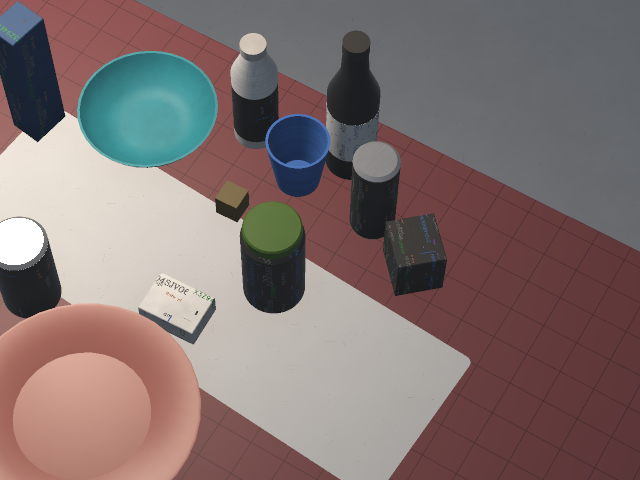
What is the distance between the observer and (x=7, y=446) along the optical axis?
1715 mm

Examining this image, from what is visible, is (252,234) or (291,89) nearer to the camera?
(252,234)

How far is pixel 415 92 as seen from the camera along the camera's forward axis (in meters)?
2.726

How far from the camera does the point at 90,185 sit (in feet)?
6.194

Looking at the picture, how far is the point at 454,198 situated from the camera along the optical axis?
1885 millimetres

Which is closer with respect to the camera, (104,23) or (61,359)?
(61,359)

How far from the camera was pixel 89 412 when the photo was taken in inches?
68.48

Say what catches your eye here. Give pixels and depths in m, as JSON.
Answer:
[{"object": "box", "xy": [414, 254], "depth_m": 1.770}, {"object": "bottle", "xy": [351, 105], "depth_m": 1.769}]

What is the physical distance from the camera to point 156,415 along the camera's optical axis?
1.736 m

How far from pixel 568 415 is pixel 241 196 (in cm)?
44.6

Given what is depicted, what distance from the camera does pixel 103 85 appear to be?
1930 mm

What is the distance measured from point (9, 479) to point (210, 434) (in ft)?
0.715

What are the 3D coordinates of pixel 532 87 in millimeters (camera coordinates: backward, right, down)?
(-2734, 363, -261)

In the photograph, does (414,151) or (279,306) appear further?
(414,151)

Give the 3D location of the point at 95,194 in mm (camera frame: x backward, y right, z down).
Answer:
(-1882, -264, -54)

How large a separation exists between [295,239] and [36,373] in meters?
0.329

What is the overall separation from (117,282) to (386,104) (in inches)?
39.11

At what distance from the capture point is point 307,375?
1769 millimetres
